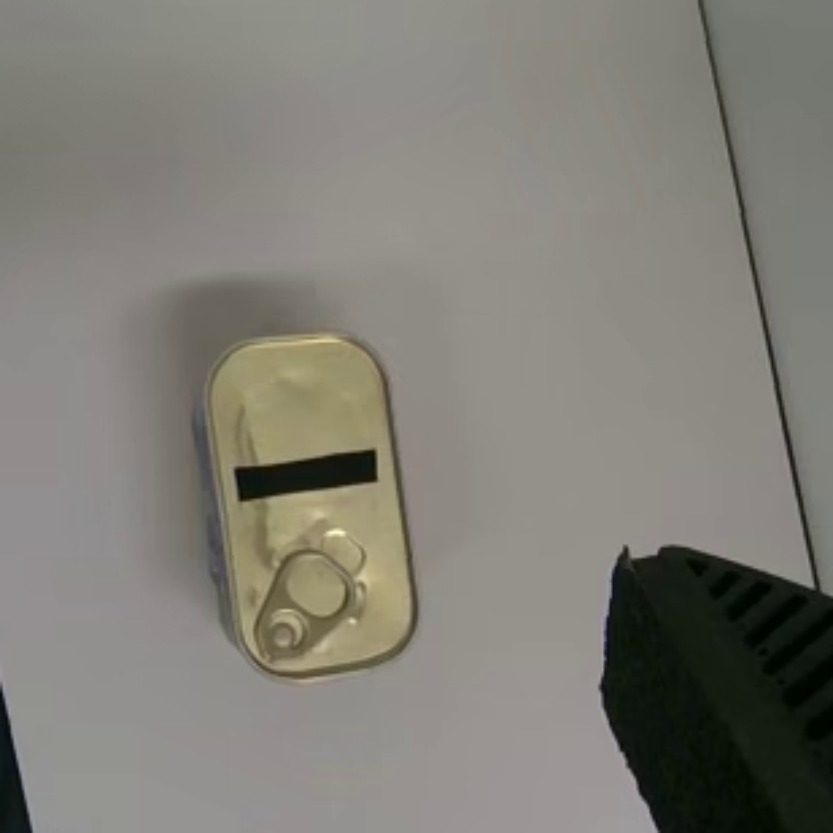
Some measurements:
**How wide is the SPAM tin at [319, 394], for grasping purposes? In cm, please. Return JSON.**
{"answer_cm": 5.8}

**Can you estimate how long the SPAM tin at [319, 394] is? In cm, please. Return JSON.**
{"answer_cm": 10.1}

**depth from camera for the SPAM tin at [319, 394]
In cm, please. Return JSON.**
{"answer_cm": 31.6}

